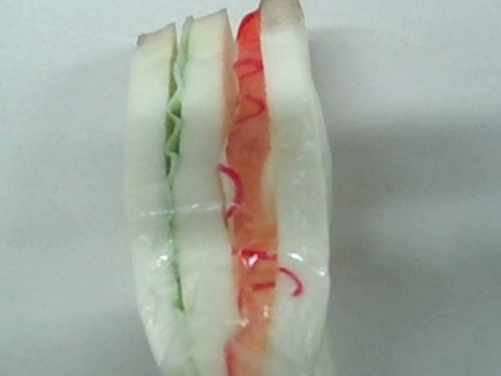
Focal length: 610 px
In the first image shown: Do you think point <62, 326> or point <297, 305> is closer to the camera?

point <297, 305>

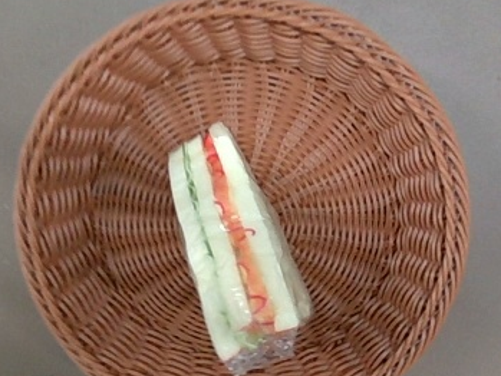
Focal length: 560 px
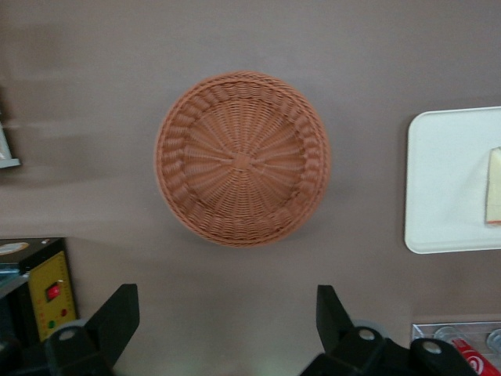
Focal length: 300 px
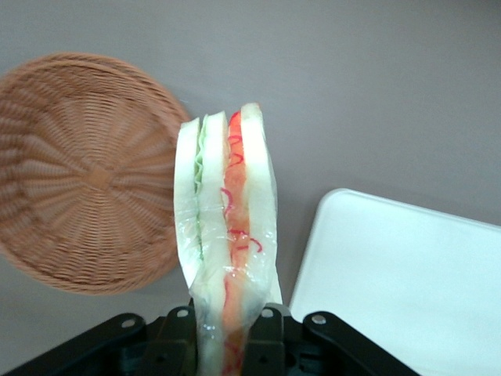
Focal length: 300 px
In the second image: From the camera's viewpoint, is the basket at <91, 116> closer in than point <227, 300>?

no

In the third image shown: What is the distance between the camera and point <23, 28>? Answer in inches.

20.6 inches

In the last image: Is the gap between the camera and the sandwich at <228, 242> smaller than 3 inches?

no

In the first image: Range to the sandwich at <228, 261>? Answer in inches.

5.0 inches

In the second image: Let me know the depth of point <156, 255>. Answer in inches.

16.0 inches

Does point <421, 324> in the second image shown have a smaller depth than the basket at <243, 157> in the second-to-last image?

yes

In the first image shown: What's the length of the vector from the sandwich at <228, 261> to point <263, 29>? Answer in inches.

2.2 inches

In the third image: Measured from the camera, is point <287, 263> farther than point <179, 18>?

yes

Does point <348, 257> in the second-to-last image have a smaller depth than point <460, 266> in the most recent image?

no

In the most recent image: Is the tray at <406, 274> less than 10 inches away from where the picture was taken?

no

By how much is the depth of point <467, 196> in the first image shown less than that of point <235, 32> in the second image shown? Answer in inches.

4.6 inches

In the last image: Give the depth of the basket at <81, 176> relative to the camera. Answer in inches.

15.8 inches

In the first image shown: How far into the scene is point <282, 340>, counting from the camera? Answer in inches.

4.7 inches

